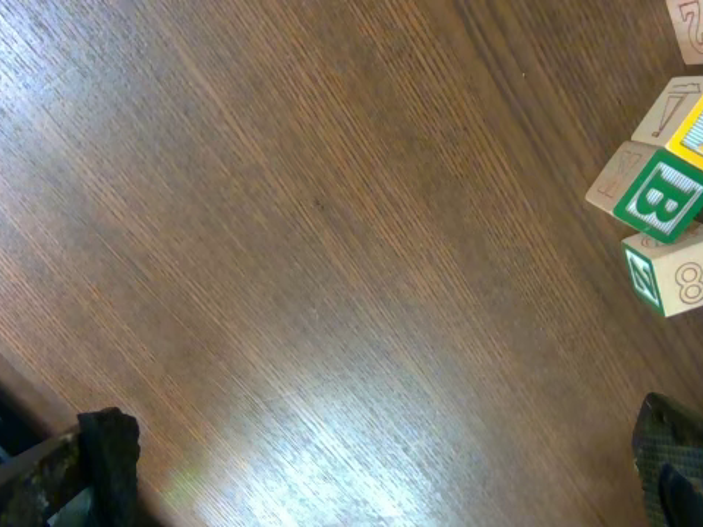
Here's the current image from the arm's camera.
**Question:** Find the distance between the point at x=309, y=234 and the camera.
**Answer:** approx. 23.6 centimeters

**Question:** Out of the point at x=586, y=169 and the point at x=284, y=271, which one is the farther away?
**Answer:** the point at x=284, y=271

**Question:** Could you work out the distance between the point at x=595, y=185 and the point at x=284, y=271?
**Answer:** approx. 15.3 centimeters

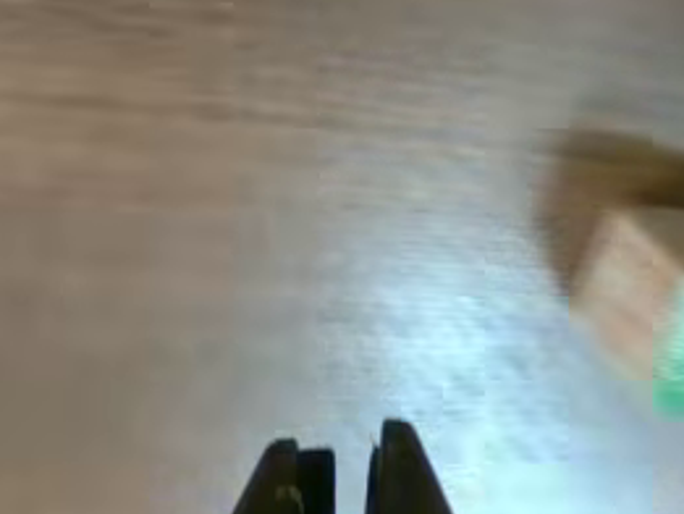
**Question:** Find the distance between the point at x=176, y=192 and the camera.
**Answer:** approx. 15.6 centimeters

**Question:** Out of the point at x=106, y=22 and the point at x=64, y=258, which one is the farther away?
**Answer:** the point at x=64, y=258

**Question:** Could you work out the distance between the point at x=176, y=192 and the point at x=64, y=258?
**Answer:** approx. 2.5 centimeters

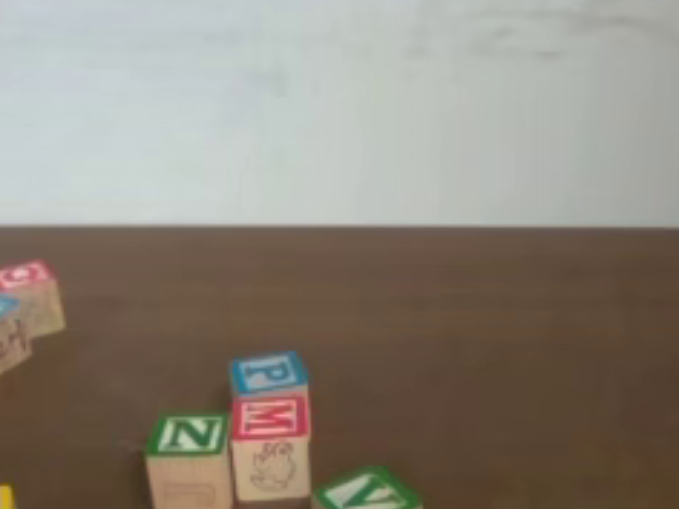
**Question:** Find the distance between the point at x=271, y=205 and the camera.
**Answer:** approx. 64.0 centimeters

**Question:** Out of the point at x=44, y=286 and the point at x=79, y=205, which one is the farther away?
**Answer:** the point at x=79, y=205

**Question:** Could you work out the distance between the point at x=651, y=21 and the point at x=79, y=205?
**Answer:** approx. 39.0 centimeters

